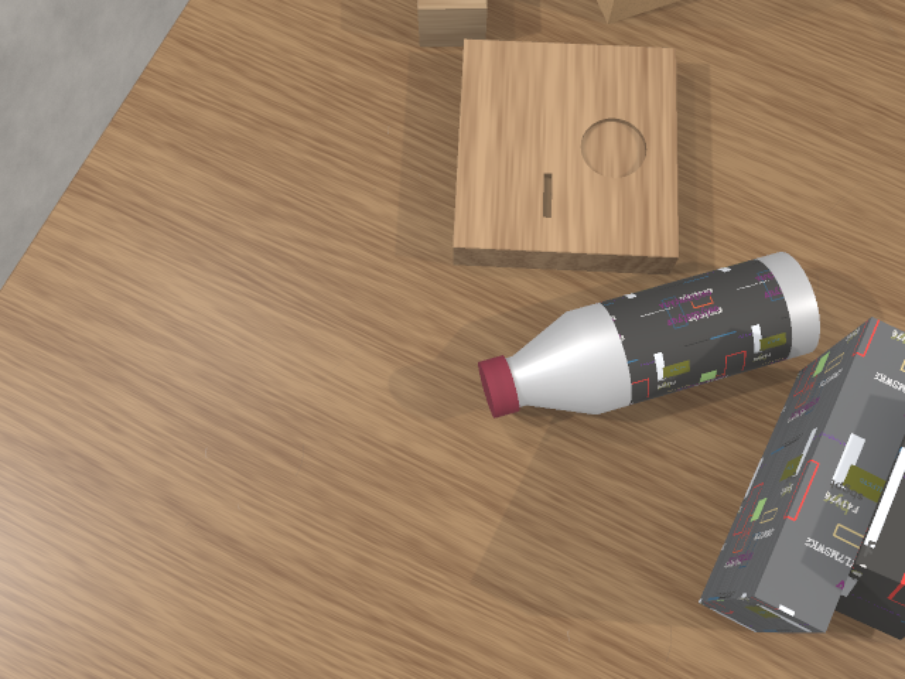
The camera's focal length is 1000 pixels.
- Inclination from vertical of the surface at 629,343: 84 deg
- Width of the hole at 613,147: 1.4 in
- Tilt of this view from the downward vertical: 16 deg
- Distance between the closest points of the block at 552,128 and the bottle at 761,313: 0.5 in
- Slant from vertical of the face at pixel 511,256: 1 deg
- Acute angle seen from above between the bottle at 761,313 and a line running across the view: 16 deg
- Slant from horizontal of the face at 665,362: 37 deg
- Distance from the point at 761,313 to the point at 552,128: 6.1 in
